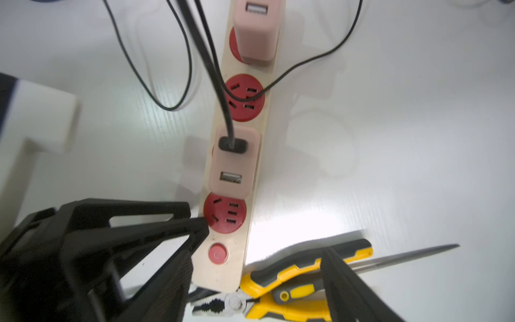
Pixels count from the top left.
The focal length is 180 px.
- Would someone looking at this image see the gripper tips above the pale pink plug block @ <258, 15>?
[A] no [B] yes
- A
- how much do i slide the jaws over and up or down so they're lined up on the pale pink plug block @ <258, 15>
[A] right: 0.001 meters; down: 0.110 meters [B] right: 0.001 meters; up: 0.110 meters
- B
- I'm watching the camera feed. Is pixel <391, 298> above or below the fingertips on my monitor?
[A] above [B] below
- B
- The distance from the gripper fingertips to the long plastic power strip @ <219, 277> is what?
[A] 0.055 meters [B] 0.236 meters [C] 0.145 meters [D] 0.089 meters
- D
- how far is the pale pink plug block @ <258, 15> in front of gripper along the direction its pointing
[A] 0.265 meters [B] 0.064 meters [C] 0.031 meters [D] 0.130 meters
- B
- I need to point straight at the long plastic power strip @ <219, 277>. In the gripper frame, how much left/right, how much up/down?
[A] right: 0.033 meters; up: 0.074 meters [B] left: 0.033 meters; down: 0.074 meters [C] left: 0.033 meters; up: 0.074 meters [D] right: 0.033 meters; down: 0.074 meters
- B
